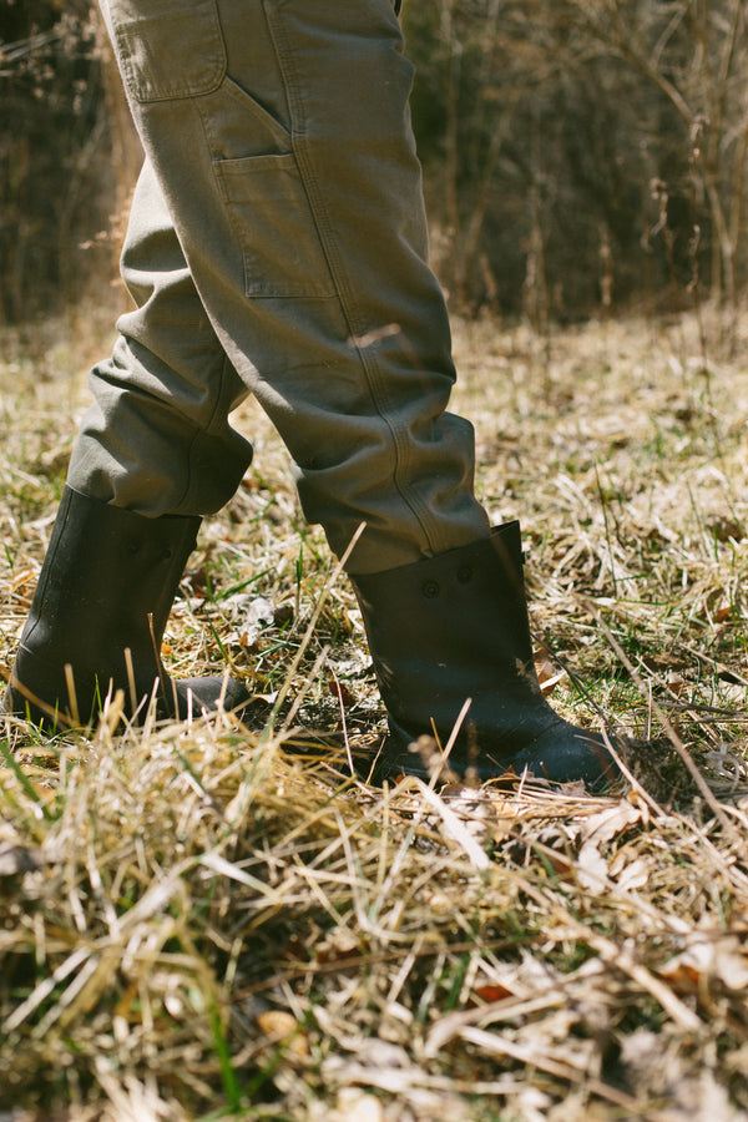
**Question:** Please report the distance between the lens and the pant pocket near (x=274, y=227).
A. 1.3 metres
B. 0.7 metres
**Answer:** A. 1.3 metres

